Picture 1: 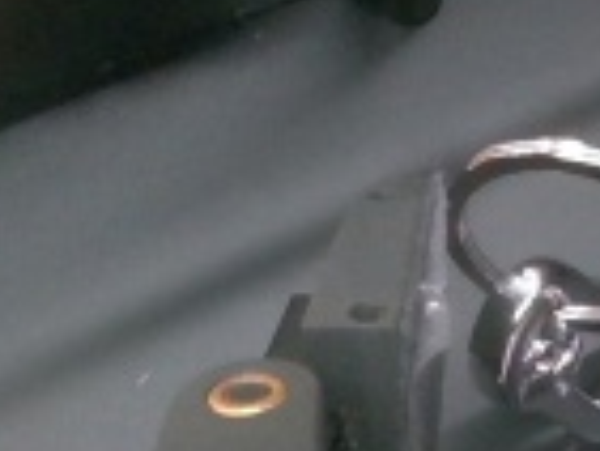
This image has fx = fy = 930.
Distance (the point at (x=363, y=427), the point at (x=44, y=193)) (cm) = 9.8
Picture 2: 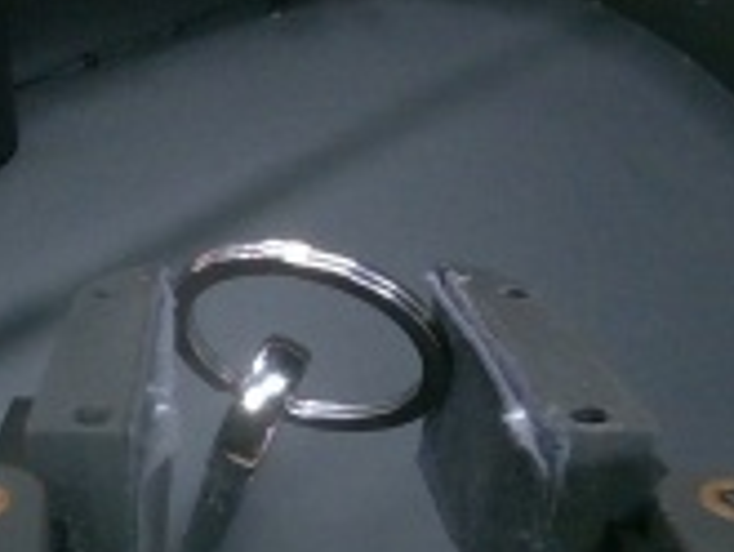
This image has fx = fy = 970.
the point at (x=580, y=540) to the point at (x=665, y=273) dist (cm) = 12.5
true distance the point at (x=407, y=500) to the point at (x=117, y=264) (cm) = 6.3
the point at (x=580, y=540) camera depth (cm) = 7.9
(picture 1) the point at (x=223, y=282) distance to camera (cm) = 15.2
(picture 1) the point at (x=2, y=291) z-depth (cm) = 15.5
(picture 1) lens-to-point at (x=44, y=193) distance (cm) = 16.1
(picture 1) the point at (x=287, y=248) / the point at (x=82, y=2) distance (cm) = 5.0
